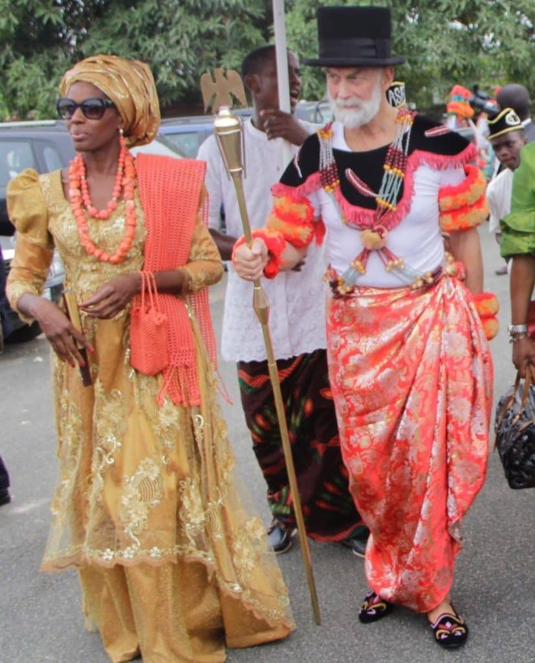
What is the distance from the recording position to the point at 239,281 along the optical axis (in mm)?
4195

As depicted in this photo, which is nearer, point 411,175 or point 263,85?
point 411,175

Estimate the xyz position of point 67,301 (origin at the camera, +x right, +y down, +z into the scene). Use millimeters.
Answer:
(-634, -95, 3283)

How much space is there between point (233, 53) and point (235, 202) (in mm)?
8260

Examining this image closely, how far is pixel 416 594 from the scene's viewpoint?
11.6ft

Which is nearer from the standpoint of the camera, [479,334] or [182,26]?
[479,334]

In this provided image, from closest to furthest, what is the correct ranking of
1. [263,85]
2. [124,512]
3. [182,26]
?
1. [124,512]
2. [263,85]
3. [182,26]

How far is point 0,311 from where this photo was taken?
191 inches

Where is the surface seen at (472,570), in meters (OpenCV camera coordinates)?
(0.80, 0.93, 4.04)

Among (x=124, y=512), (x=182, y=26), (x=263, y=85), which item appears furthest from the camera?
(x=182, y=26)

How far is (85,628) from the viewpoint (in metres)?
3.85

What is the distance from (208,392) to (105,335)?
396 mm

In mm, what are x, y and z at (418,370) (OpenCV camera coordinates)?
(503, 130, 3449)

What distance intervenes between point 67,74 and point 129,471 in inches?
50.4

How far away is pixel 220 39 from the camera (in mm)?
12430

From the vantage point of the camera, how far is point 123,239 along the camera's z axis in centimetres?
329

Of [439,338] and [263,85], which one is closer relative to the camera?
[439,338]

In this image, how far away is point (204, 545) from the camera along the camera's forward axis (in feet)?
11.2

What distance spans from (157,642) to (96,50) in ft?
40.9

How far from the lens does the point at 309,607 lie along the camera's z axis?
3861mm

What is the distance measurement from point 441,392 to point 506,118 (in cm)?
242

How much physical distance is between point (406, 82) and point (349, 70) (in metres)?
15.6

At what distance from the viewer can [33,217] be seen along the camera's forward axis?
11.0 ft
